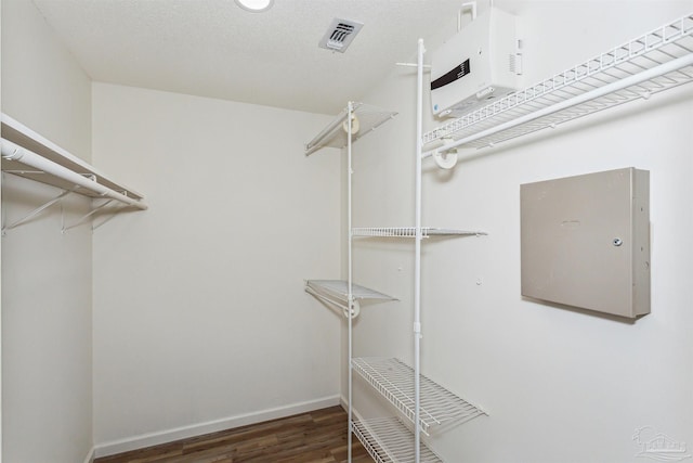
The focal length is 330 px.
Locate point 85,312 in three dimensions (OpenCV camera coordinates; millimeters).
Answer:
(-1577, 490, 2014)

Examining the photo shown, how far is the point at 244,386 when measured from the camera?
252 centimetres

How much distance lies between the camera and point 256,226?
8.39ft

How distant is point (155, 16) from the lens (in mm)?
1511

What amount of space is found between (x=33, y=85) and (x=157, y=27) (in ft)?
1.90

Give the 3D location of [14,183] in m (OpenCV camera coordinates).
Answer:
(-1.27, -0.18, 1.28)

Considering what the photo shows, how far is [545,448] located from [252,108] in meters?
2.58

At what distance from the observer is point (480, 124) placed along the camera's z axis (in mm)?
1188

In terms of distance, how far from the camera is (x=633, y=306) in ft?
2.68

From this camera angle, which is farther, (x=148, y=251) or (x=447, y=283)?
(x=148, y=251)

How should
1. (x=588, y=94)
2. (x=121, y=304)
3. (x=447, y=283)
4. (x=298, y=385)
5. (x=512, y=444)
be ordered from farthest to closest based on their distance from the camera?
(x=298, y=385), (x=121, y=304), (x=447, y=283), (x=512, y=444), (x=588, y=94)

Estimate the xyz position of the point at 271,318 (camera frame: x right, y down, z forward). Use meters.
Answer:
(-0.59, 0.67, 2.60)

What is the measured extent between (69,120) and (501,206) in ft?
7.23

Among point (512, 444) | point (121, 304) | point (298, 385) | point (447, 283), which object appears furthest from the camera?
point (298, 385)

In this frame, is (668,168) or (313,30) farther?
(313,30)

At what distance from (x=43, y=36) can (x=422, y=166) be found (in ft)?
6.11

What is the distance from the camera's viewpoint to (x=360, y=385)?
243cm

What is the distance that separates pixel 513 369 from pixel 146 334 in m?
2.25

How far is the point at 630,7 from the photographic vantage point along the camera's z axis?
2.92 ft

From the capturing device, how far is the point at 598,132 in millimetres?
960

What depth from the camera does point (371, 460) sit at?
2109 millimetres

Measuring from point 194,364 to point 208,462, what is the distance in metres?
0.62

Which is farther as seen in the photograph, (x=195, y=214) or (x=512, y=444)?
(x=195, y=214)
